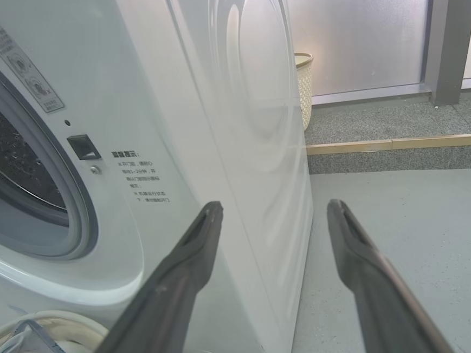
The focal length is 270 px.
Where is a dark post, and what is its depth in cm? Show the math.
Pixel: (444, 36)
Edges: (429, 36), (468, 42)
Apparent size = √((468 − 429)² + (42 − 36)²) = 39 px
Physical size ≈ 13.1 cm
Distance = focal length × physical size / apparent size = 270 × 13.1 / 39 = 90.7 cm
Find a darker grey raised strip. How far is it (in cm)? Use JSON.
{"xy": [470, 106], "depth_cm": 93.4}
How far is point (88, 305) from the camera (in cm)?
39.3
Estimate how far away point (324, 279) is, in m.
0.623
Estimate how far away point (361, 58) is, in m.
1.065
